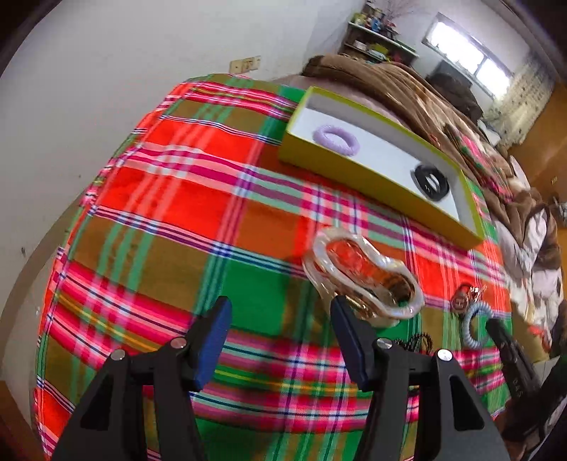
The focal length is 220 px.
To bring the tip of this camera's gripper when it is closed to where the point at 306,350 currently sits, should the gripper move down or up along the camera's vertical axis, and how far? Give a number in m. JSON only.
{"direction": "down", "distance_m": 0.035}

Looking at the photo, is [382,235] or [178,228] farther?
[382,235]

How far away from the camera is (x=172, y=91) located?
0.231m

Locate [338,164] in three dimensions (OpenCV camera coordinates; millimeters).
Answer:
(53, -72, 183)

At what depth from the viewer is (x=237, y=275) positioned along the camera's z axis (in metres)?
0.144

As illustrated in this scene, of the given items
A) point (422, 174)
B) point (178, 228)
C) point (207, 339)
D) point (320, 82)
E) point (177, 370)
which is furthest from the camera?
point (320, 82)

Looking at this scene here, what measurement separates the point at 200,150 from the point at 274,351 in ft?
0.595

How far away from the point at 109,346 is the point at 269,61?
1.489 metres

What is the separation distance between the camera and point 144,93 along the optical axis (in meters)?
0.555

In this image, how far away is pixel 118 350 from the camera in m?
0.066

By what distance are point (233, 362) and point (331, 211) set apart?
14.3cm

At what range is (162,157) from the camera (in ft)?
0.556

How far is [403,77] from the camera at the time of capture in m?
0.532

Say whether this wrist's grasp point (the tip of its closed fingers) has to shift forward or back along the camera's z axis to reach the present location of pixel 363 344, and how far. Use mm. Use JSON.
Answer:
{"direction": "back", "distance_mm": 57}

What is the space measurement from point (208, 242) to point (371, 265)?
111 millimetres

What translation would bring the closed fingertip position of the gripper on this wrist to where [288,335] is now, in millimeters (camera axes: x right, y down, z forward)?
(6, 25, 4)

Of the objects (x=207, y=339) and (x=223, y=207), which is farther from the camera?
(x=223, y=207)

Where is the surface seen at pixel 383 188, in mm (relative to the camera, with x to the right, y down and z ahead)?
(99, -54, 188)

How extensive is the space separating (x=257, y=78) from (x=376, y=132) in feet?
3.844

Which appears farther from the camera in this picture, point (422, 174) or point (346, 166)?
point (422, 174)

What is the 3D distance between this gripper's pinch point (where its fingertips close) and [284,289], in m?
0.017

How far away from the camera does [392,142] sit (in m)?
0.274

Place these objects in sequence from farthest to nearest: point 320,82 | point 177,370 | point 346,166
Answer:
point 320,82 → point 346,166 → point 177,370

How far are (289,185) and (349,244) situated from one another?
0.269 ft

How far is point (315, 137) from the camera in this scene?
0.226m

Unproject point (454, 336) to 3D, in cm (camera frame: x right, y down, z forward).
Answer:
(18.2, 9.6, 15.8)

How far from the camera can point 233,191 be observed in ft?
0.559
